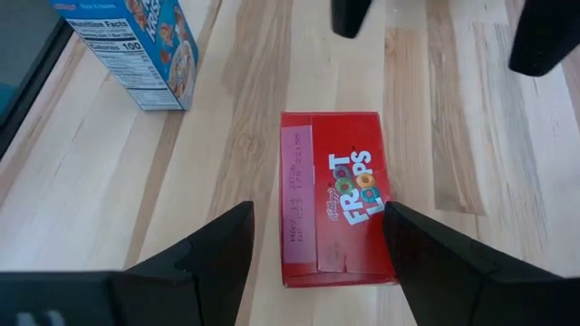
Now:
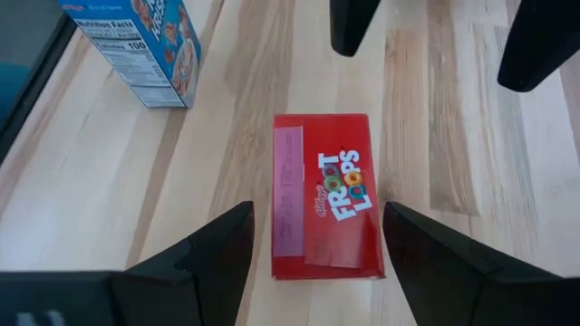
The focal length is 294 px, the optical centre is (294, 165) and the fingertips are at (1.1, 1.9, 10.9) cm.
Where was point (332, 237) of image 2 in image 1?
[345, 243]
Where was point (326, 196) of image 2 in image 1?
[338, 200]
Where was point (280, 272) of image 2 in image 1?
[291, 279]
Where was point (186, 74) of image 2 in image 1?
[183, 76]
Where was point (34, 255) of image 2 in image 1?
[32, 256]
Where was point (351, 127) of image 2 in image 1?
[362, 126]
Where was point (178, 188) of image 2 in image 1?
[177, 192]
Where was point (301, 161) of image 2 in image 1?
[311, 162]
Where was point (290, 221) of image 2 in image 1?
[301, 225]
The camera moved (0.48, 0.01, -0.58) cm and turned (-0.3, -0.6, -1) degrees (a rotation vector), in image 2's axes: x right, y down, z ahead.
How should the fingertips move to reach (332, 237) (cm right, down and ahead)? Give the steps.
In image 1: (345, 243)
Lens distortion: small
Without the rotation = (345, 243) rotated by (0.3, 0.6, 1) degrees = (347, 242)
Disparity in x = 347 − 332 = 15 px
Pixels from centre = 347 − 294 = 53 px
Depth = (focal length × move right − pixels from centre × move ahead) ÷ disparity = (294 × 0.48 − 53 × (-0.58)) ÷ 15 = (141.12 − (-30.74)) ÷ 15 = 171.86 ÷ 15 = 11.5 cm
Right of the camera = (x − centre x) × depth ÷ focal length = (332 − 294) × 11.5 ÷ 294 = 1.5 cm
Down from the camera = (y − centre y) × depth ÷ focal length = (237 − 165) × 11.5 ÷ 294 = 2.8 cm
From the fingertips = (right, down, depth) − fingertips = (1.5, 2.8, 11.5) − (1.1, 1.9, 10.9) = (0.4, 0.9, 0.6) cm
Between the fingers? maybe
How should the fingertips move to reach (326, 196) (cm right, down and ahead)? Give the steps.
In image 1: (338, 200)
Lens distortion: small
Without the rotation = (338, 200) rotated by (0.3, 0.6, 1) degrees = (341, 199)
Disparity in x = 341 − 326 = 15 px
Pixels from centre = 341 − 294 = 47 px
Depth = (focal length × move right − pixels from centre × move ahead) ÷ disparity = (294 × 0.48 − 47 × (-0.58)) ÷ 15 = (141.12 − (-27.26)) ÷ 15 = 168.38 ÷ 15 = 11.2 cm
Right of the camera = (x − centre x) × depth ÷ focal length = (326 − 294) × 11.2 ÷ 294 = 1.2 cm
Down from the camera = (y − centre y) × depth ÷ focal length = (196 − 165) × 11.2 ÷ 294 = 1.2 cm
From the fingertips = (right, down, depth) − fingertips = (1.2, 1.2, 11.2) − (1.1, 1.9, 10.9) = (0.1, -0.7, 0.3) cm
Between the fingers? yes
